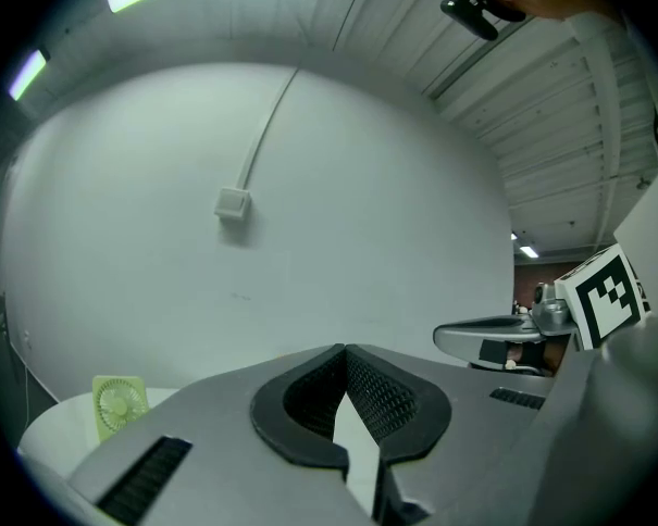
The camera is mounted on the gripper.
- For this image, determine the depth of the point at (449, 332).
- 5.0 inches.
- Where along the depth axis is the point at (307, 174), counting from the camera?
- 21.3 inches.
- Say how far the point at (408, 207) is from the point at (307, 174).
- 17.0 inches.
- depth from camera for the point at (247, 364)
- 17.4 inches.
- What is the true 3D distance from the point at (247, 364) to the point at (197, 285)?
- 11.3 inches.
